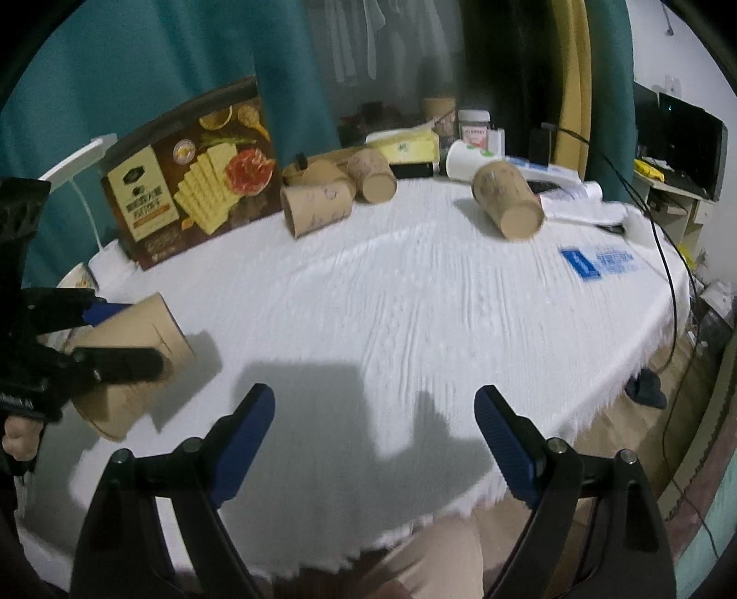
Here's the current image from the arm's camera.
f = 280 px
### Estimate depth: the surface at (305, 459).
0.156 m

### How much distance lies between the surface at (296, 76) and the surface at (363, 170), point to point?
0.263 m

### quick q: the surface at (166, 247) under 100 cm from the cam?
yes

